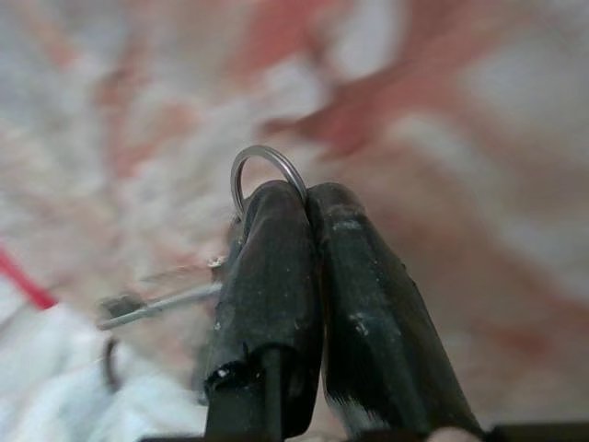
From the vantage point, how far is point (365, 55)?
126 millimetres

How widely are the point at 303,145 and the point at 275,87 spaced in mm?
27

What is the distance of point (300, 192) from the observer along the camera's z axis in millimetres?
94

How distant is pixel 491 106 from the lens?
11.4 cm

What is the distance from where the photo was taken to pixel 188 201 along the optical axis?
9.77 inches

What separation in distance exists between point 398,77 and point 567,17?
4.6 cm

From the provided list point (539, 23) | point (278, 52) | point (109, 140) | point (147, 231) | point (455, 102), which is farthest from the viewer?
point (147, 231)

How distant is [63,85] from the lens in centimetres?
25.2

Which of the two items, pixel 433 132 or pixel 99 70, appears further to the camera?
pixel 99 70

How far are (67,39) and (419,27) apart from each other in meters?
0.206

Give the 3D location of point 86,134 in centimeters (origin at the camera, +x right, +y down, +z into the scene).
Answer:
(-15.1, -5.8, 27.5)

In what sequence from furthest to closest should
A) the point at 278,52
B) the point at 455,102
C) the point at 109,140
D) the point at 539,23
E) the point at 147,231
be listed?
the point at 147,231, the point at 109,140, the point at 278,52, the point at 455,102, the point at 539,23

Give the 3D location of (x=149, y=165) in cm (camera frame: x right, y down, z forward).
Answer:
(-9.6, -3.3, 25.0)

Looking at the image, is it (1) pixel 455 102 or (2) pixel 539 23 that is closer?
(2) pixel 539 23

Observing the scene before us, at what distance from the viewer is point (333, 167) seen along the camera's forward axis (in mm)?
162

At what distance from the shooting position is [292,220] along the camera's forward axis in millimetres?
72

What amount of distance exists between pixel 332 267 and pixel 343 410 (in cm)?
2.4

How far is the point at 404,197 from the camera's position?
0.151 metres

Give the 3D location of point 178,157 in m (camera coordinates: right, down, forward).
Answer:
(-0.069, -0.035, 0.226)

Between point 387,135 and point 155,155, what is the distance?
15.8cm

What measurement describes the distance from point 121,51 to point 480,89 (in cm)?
17.7

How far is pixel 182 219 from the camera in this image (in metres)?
0.266
